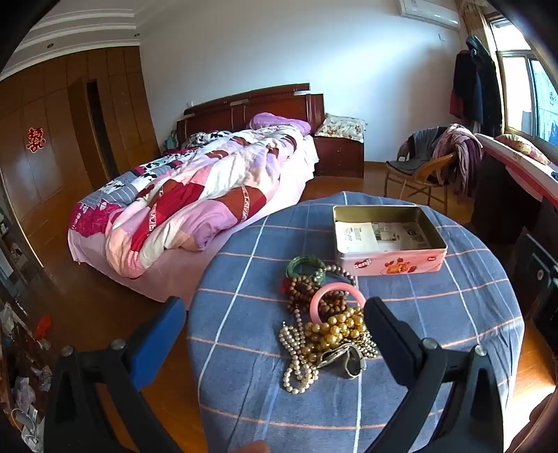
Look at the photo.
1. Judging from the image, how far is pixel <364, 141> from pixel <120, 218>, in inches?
96 inches
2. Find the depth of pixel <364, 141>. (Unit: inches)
84 inches
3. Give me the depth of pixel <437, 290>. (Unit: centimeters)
25 centimeters
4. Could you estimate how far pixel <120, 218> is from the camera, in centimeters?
83 centimeters
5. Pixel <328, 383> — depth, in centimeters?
19 centimeters
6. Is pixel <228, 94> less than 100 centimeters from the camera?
no
